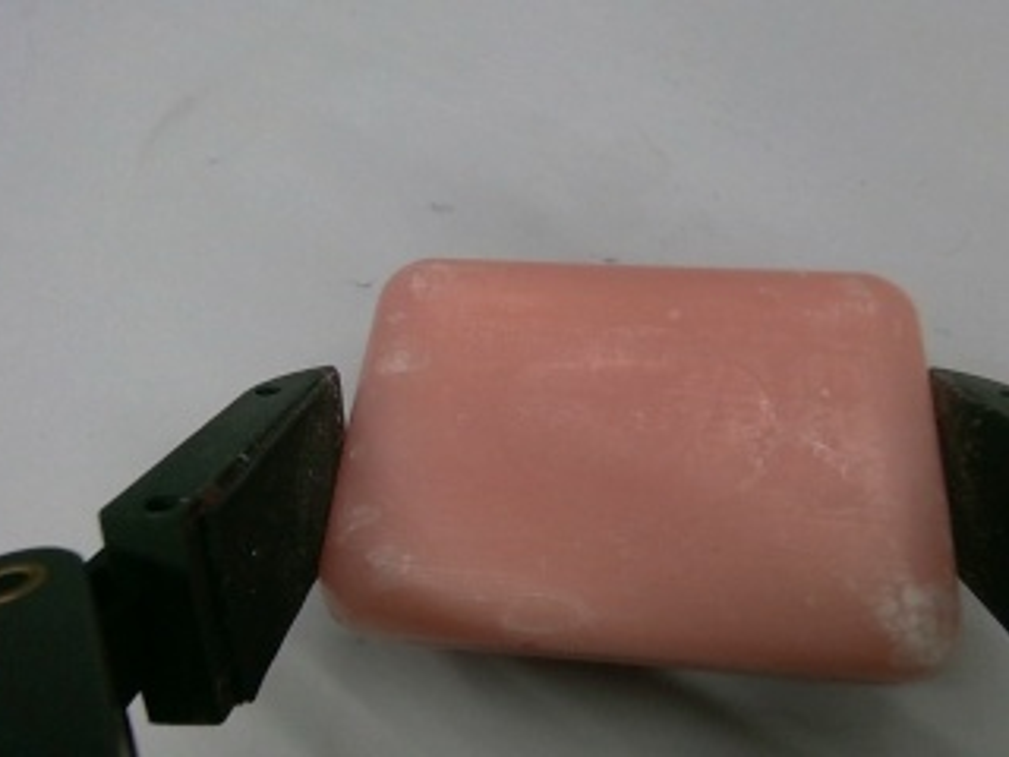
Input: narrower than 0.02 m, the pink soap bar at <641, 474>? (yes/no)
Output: No.
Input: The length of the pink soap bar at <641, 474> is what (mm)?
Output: About 67 mm.
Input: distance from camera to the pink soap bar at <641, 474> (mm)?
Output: About 74 mm.
